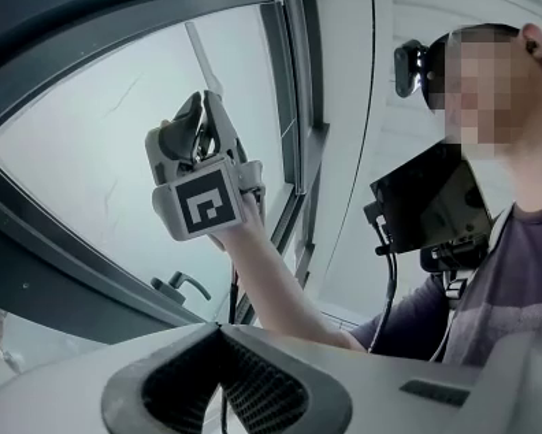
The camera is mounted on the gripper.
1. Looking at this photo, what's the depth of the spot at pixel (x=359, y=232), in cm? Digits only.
246.8
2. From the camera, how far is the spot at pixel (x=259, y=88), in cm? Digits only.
59.8
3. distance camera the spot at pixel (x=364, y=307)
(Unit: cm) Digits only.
419.0
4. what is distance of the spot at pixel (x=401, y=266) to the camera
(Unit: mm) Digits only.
2763
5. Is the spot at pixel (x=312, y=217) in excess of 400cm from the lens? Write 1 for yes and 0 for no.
0
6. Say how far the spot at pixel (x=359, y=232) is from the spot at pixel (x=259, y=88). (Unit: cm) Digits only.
222.9
